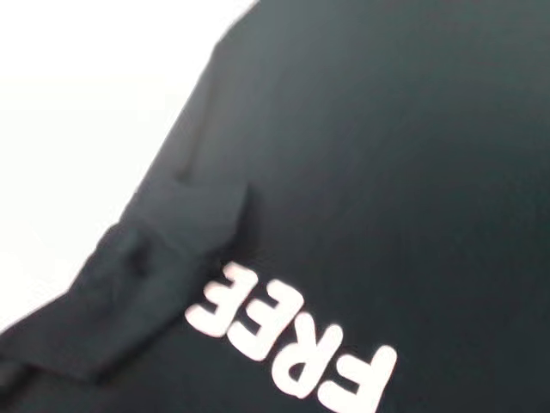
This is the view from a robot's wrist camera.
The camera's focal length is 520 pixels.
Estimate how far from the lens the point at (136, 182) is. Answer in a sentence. The point at (136, 182) has a depth from the camera of 0.499 m.
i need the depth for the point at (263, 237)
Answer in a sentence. The distance from the camera to the point at (263, 237) is 0.401 m.
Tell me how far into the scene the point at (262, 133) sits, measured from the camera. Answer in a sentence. The photo places the point at (262, 133) at a depth of 0.476 m.
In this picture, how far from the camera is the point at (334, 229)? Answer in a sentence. Seen from the camera, the point at (334, 229) lies at a depth of 0.381 m.
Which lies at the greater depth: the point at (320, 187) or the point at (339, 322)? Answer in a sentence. Of the point at (320, 187) and the point at (339, 322), the one farther from the camera is the point at (320, 187).
